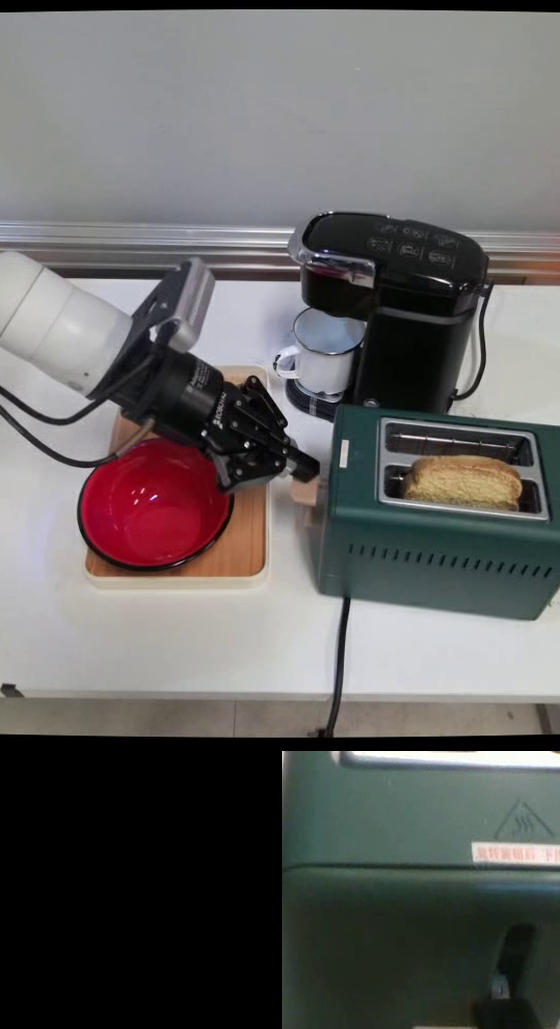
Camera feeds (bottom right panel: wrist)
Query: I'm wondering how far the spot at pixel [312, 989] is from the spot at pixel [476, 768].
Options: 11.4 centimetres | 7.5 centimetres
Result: 7.5 centimetres
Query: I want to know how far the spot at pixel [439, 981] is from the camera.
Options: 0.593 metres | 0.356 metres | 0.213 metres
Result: 0.213 metres
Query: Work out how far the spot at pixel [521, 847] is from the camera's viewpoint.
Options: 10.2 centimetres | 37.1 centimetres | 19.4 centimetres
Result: 19.4 centimetres
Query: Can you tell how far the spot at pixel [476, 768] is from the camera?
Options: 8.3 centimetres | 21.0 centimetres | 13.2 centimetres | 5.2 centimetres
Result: 21.0 centimetres
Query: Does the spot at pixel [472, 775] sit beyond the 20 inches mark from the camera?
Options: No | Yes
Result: No
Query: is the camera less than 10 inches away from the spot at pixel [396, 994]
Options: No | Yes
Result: Yes
